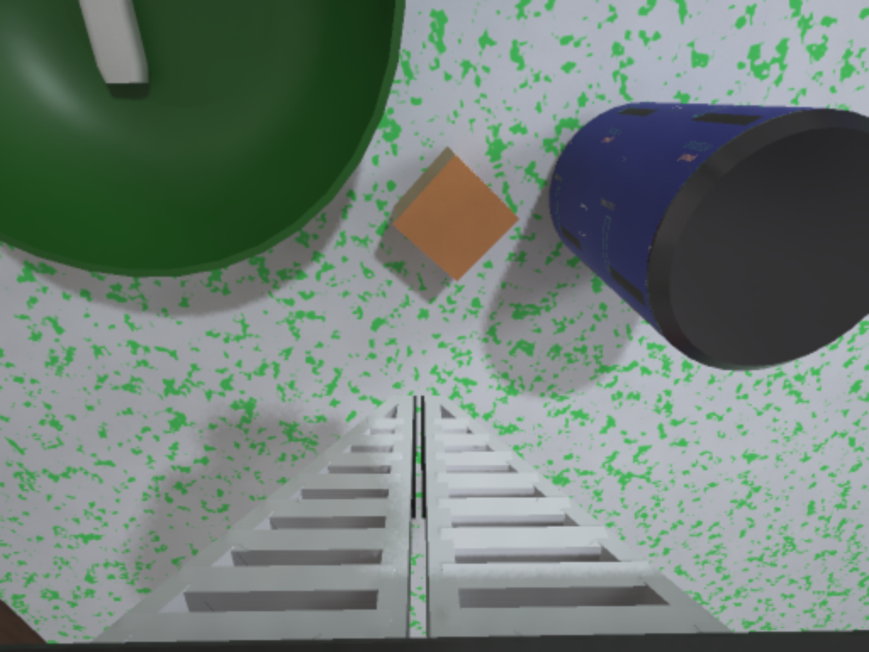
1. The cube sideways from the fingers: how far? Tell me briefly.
Around 0.013 m to the right.
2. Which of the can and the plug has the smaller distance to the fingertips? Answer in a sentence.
I'd say the can.
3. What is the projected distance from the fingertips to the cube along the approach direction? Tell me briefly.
Looks like 0.108 m.
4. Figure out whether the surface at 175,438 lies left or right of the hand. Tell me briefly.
Going by the photo, left.
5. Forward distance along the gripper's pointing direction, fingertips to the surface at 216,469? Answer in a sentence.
I'd say 0.137 m.
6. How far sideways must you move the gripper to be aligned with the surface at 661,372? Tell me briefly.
Just about 0.135 m to the right.
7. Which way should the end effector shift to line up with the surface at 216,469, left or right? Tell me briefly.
Left, no doubt.
